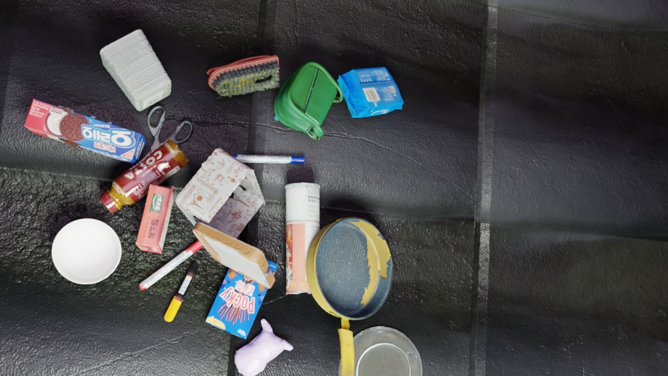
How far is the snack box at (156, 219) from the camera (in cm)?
110.3
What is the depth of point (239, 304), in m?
1.150
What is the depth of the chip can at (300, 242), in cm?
118.1
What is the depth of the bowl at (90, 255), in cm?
110.4
